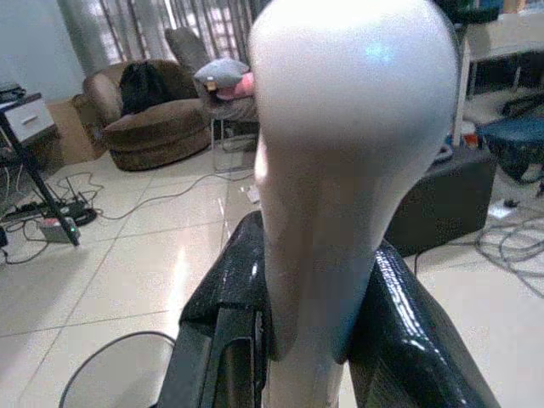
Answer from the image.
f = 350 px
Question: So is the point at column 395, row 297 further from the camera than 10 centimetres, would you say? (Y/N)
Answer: N

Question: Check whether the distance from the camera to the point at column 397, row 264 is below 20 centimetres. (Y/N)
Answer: Y

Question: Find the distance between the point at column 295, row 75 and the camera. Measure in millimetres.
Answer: Roughly 57 millimetres from the viewpoint.

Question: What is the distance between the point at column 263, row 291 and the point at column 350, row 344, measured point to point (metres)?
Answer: It comes to 0.025 metres.

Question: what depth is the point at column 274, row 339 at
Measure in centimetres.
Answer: The depth is 6.9 centimetres.

